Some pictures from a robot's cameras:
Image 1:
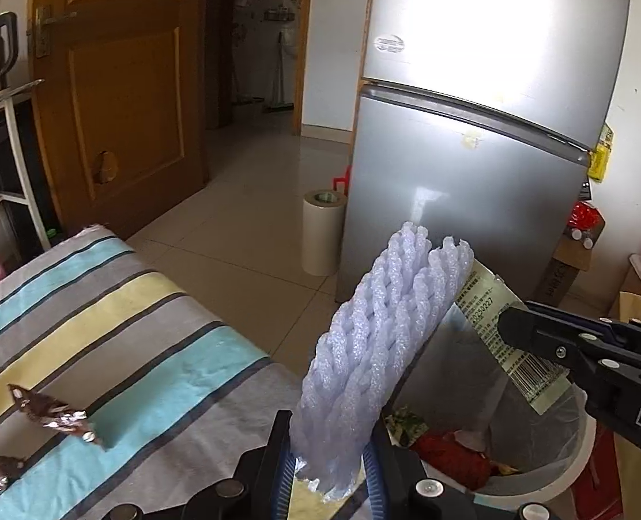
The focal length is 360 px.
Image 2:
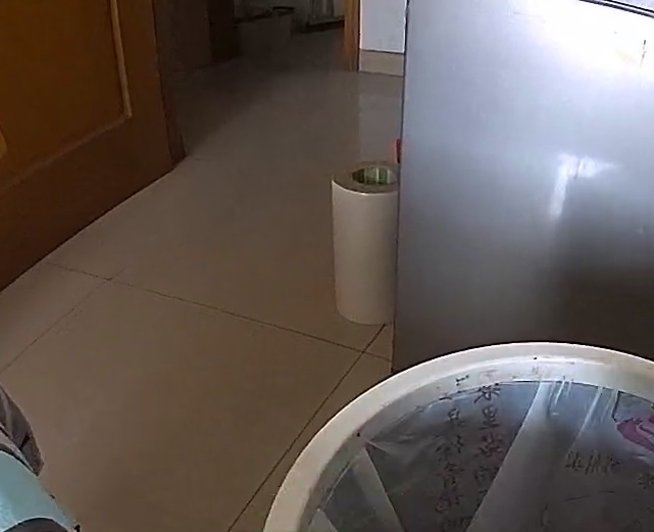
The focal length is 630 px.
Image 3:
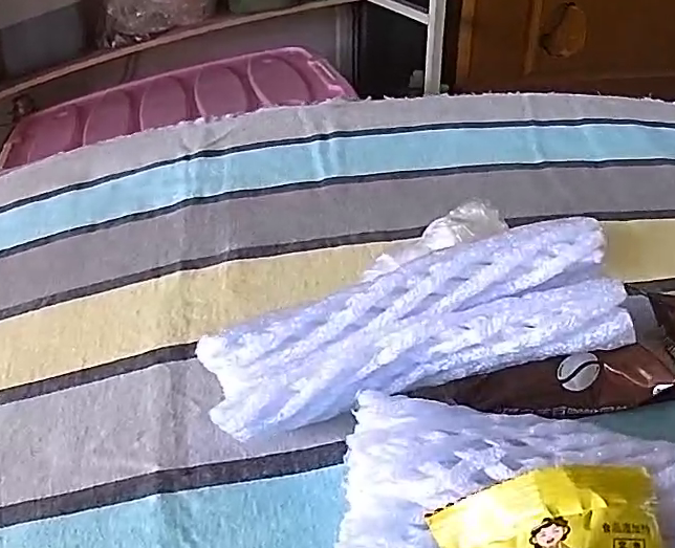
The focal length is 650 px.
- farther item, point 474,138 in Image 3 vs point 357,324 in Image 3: point 474,138 in Image 3
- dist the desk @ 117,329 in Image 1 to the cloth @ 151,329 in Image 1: 3.1 centimetres
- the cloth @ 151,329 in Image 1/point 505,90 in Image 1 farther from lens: point 505,90 in Image 1
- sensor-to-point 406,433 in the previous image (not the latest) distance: 26.7 centimetres
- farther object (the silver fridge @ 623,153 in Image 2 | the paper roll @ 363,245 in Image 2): the paper roll
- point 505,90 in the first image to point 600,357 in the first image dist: 62.0 centimetres
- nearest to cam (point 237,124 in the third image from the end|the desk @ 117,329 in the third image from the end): the desk @ 117,329 in the third image from the end
